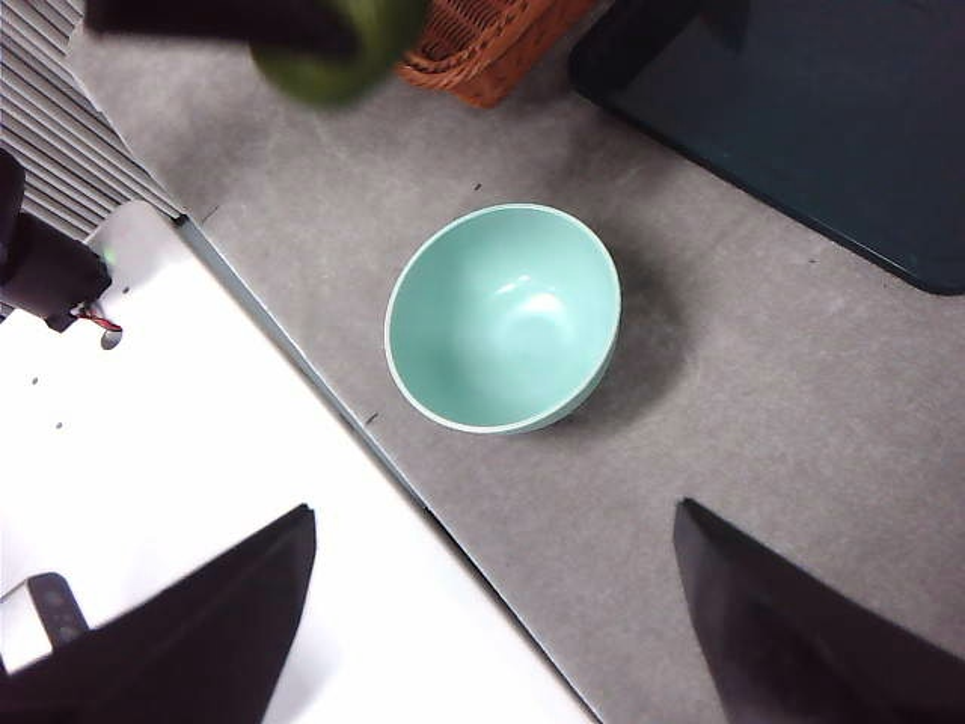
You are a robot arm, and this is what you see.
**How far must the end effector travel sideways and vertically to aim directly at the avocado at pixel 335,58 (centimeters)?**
left 4.9, up 8.3

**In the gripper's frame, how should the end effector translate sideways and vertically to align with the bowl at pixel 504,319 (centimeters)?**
right 0.5, down 4.4

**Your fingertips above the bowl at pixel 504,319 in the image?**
no

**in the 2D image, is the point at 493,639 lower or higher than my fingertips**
lower

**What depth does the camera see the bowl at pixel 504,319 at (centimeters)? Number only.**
38.0

